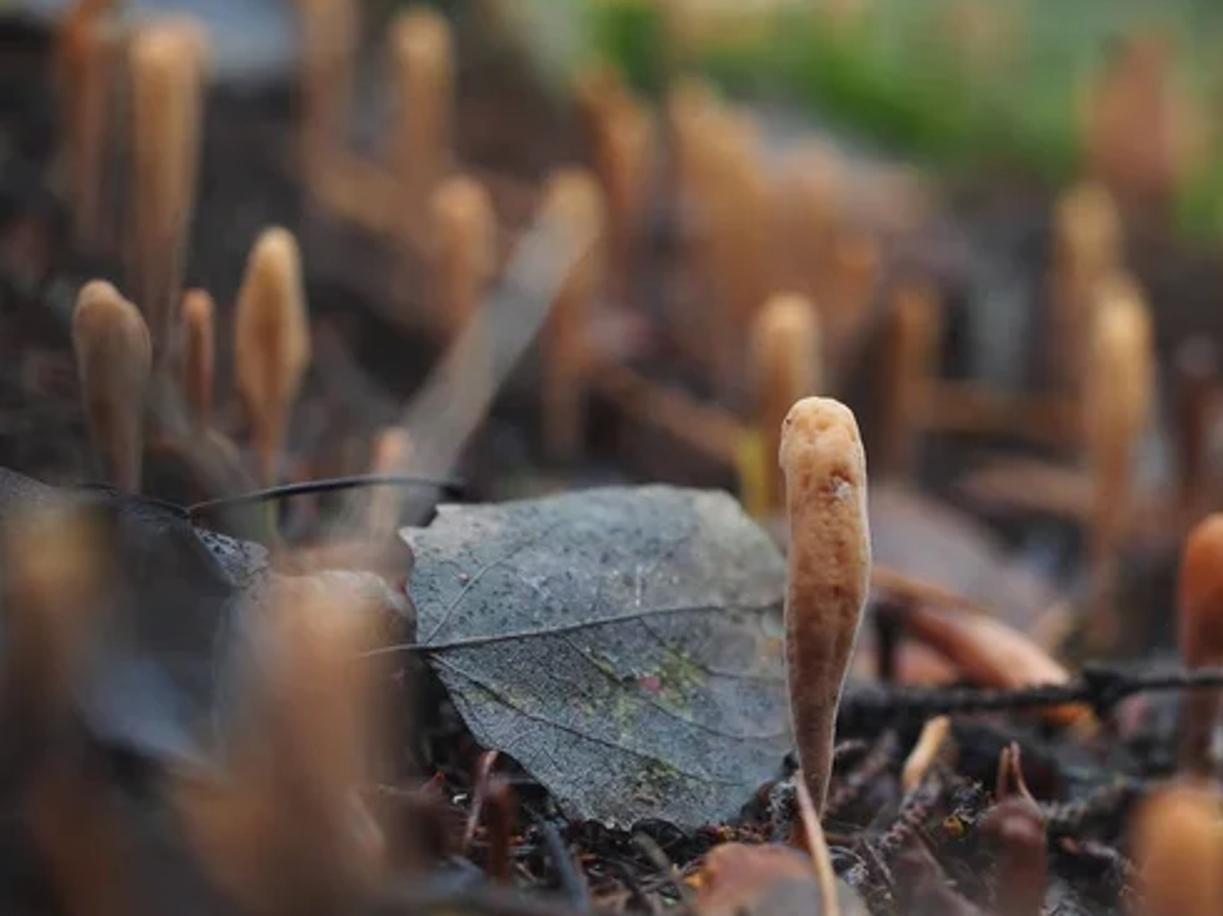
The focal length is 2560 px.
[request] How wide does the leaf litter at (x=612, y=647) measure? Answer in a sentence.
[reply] To grasp the leaf litter at (x=612, y=647), the gripper must open about 0.036m.
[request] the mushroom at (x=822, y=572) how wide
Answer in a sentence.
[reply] Side to side, the width of the mushroom at (x=822, y=572) is about 0.008m.
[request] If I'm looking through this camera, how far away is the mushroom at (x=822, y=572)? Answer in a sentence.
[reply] By my estimate, the mushroom at (x=822, y=572) is 0.250m from the camera.
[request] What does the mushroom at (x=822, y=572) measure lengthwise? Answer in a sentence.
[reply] The actual length of the mushroom at (x=822, y=572) is close to 0.040m.
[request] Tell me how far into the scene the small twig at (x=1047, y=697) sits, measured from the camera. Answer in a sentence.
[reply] In camera coordinates, the small twig at (x=1047, y=697) has a depth of 0.318m.
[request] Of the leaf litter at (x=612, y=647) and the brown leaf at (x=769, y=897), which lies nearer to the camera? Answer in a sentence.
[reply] Looking at the leaf litter at (x=612, y=647) and the brown leaf at (x=769, y=897), what sits nearer the lens is the brown leaf.
